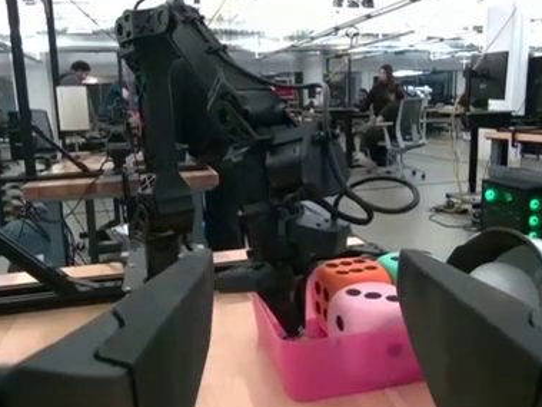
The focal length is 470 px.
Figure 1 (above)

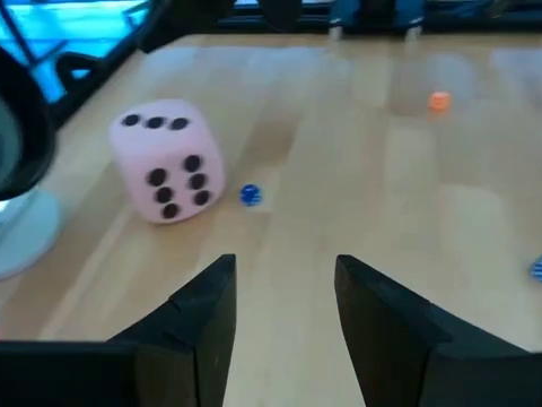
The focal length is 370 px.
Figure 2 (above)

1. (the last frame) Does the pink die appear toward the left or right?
Left
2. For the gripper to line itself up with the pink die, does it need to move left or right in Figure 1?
Right
